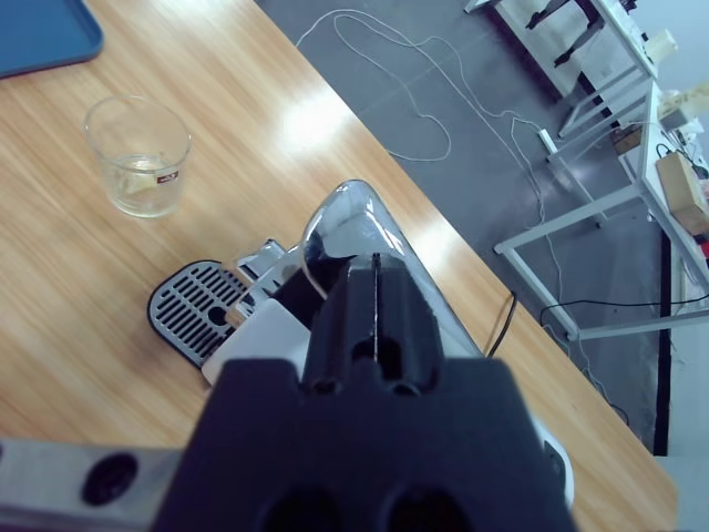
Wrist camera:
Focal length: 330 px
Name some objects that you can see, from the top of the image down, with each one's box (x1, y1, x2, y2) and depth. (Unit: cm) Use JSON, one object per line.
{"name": "blue tray", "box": [0, 0, 103, 78], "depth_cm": 30.6}
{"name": "white metal desk", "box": [465, 0, 658, 137], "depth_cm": 282.2}
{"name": "white metal desk", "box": [494, 82, 709, 340], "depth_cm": 120.0}
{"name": "clear glass cup", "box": [83, 95, 191, 217], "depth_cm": 31.6}
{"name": "cardboard box", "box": [612, 125, 643, 155], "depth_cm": 326.0}
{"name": "white power strip", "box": [538, 129, 557, 154], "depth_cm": 254.7}
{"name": "cardboard box", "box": [657, 152, 709, 235], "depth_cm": 117.9}

